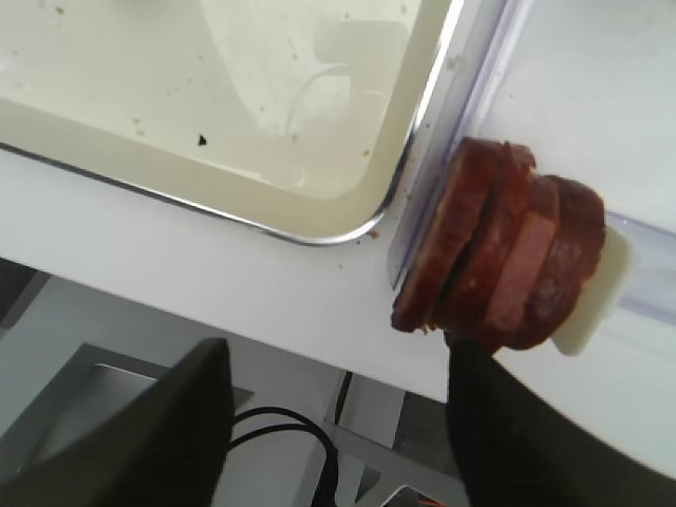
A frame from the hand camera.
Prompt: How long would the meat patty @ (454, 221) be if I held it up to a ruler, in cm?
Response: Approximately 5.9 cm.

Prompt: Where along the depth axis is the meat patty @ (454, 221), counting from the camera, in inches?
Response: Looks like 5.3 in.

